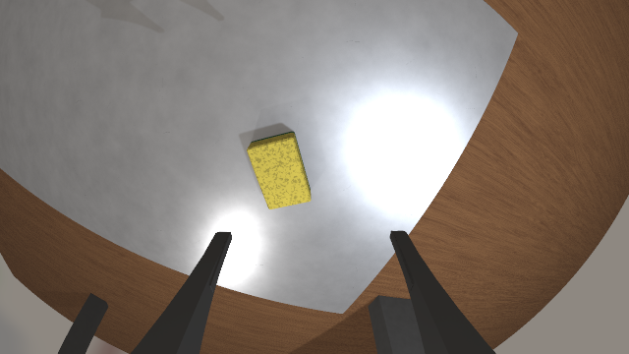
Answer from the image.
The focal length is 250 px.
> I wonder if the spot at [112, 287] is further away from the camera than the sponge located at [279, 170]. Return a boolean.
true
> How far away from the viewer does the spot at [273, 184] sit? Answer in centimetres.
37.7 cm from the camera.
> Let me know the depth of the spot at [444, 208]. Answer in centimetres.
Close to 128.7 cm.
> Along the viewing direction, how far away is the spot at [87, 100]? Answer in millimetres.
Approximately 319 mm.
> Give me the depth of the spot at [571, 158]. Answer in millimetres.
1163 mm or so.
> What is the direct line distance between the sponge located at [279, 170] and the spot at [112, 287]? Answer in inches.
roughly 97.0 in
